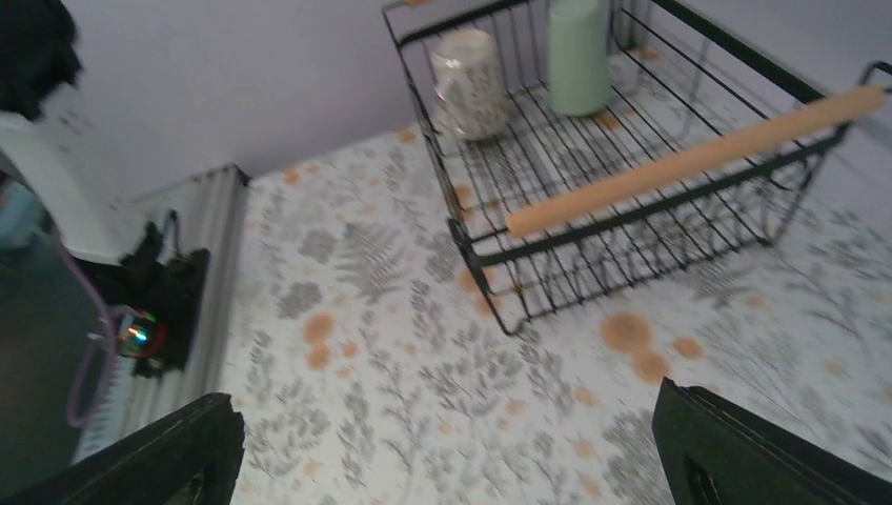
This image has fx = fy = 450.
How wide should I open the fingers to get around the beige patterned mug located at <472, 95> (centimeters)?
9.0
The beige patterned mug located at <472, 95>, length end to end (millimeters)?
141
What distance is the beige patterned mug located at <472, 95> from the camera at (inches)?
23.1
